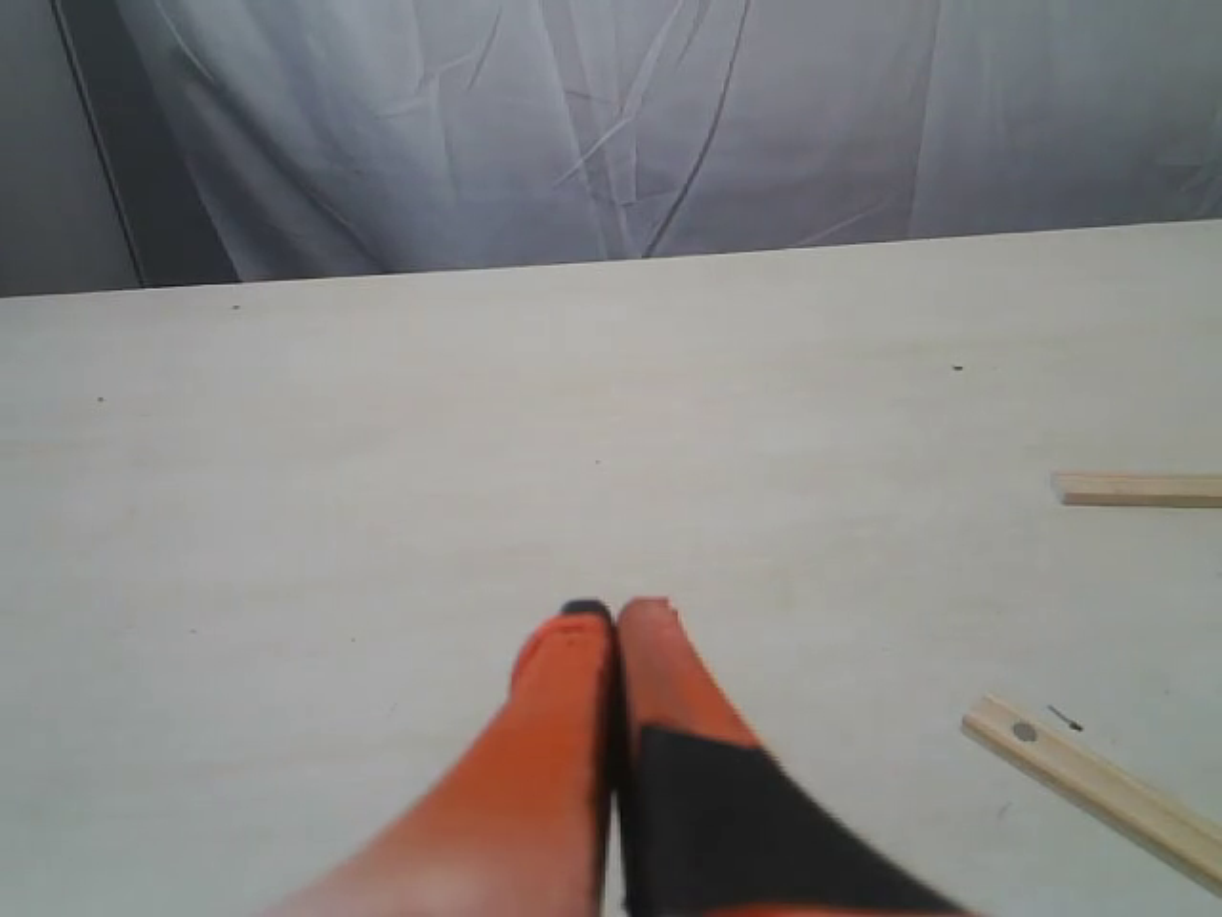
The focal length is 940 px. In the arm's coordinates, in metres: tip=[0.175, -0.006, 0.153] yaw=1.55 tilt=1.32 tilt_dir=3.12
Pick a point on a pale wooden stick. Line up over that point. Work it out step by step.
Pale wooden stick: pixel (1165, 826)
Going straight down, the gripper lands: below the picture
Error right in the picture: about 0.170 m
Error up in the picture: about 0.088 m
Picture right, in the arm's axes = (cos(yaw), sin(yaw)) = (cos(1.55), sin(1.55)) = (0.021, 1.000)
Picture up, in the arm's axes = (-sin(yaw), cos(yaw)) = (-1.000, 0.021)
Move = error right * picture right + error up * picture up = 0.170 * (0.021, 1.000) + 0.088 * (-1.000, 0.021) = (-0.084, 0.172) m
Goal = tip + move = (0.175, -0.006) + (-0.084, 0.172) = (0.091, 0.166) m
Length of the move = sqrt((-0.084)^2 + 0.172^2) = 0.191 m
Lined up already (within 0.02 m)? 0.191 >= 0.02, so no
